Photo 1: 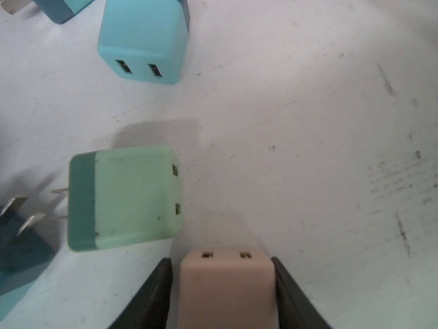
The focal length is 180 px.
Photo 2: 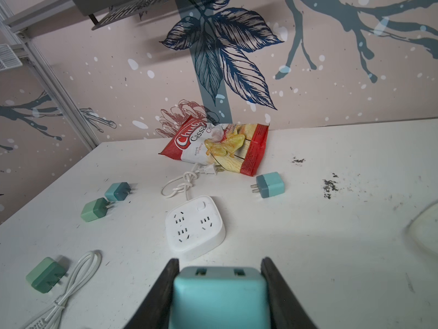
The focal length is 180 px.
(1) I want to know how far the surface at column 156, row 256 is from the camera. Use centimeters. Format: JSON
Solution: {"result_cm": 33.1}
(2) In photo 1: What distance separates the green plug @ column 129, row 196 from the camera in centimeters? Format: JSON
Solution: {"result_cm": 8.1}
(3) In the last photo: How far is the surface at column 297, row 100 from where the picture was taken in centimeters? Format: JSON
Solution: {"result_cm": 52.1}
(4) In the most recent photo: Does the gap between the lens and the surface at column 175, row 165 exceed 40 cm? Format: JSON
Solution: {"result": true}
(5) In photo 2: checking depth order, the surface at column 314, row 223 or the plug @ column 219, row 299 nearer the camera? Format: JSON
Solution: {"result": "plug @ column 219, row 299"}
